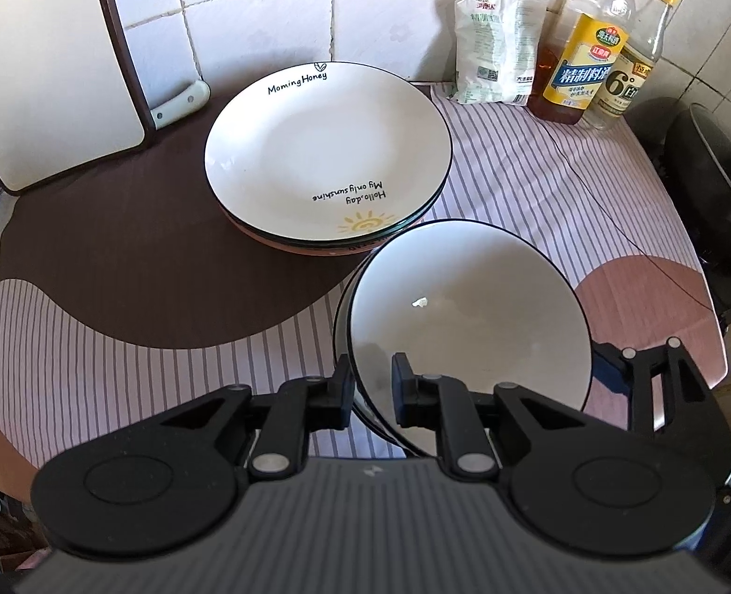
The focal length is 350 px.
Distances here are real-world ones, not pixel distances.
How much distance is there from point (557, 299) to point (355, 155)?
20.5 cm

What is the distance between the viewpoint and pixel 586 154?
13.49 inches

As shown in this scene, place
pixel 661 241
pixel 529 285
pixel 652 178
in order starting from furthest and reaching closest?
1. pixel 652 178
2. pixel 661 241
3. pixel 529 285

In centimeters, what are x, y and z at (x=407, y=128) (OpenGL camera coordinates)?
(3.7, 14.9, -28.5)

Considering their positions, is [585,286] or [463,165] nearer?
[585,286]

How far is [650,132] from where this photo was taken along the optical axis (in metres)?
0.428

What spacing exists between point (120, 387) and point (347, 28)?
0.401 m

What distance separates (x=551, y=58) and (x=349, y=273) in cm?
34.1

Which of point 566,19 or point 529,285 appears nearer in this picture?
point 529,285

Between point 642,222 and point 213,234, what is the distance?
1.537 ft

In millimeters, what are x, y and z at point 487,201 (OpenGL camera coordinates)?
(114, 88, -304)

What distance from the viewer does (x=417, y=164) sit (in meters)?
0.270

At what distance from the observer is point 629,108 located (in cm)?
39.2

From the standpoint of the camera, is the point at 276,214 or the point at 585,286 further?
the point at 585,286

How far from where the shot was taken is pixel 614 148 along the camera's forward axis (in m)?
0.355

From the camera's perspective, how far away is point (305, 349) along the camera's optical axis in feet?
0.823

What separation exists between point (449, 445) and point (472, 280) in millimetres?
136

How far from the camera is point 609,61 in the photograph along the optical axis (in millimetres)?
254

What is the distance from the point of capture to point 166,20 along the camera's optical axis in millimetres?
220

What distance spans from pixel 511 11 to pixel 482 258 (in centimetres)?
30.5

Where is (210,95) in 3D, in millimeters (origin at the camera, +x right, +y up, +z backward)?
(-183, 234, -332)

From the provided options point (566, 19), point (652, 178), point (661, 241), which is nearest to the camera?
point (566, 19)

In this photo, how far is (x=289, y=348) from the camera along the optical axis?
0.250 m
